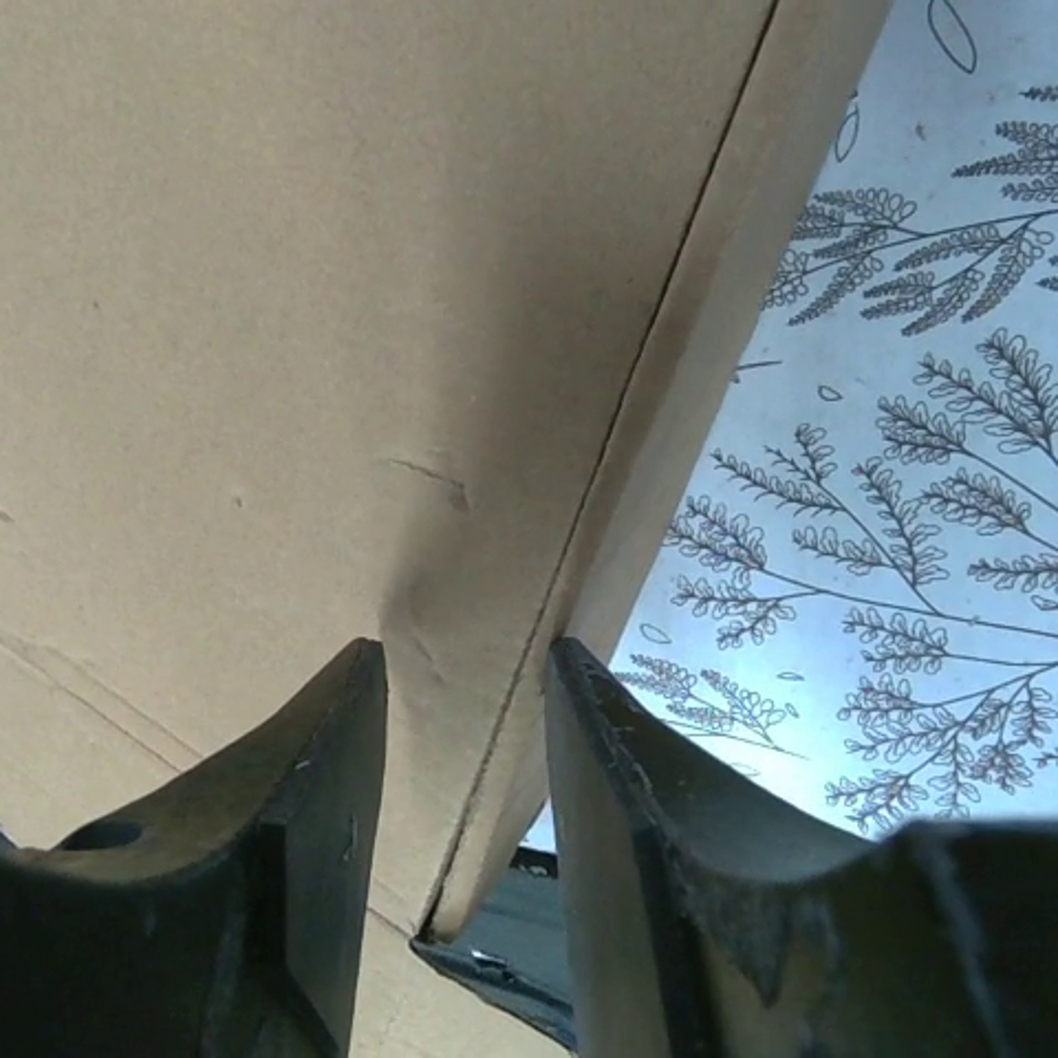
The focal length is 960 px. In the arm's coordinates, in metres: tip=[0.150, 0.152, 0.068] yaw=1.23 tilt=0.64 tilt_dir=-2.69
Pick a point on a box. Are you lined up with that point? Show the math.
Box: at (181, 325)
Where the gripper would land if it went straight down: (462, 657)
Gap right in the picture ~ -0.050 m
Gap up in the picture ~ 0.048 m
Picture right, in the arm's axes = (cos(yaw), sin(yaw)) = (cos(1.23), sin(1.23)) = (0.334, 0.942)
Picture up, in the arm's axes = (-sin(yaw), cos(yaw)) = (-0.942, 0.334)
Move = gap right * picture right + gap up * picture up = -0.050 * (0.334, 0.942) + 0.048 * (-0.942, 0.334) = (-0.062, -0.031) m
Goal = tip + move = (0.150, 0.152) + (-0.062, -0.031) = (0.088, 0.121) m
Length of the move = sqrt((-0.062)**2 + (-0.031)**2) = 0.069 m
Lined up (within 0.02 m)? 0.069 >= 0.02, so no
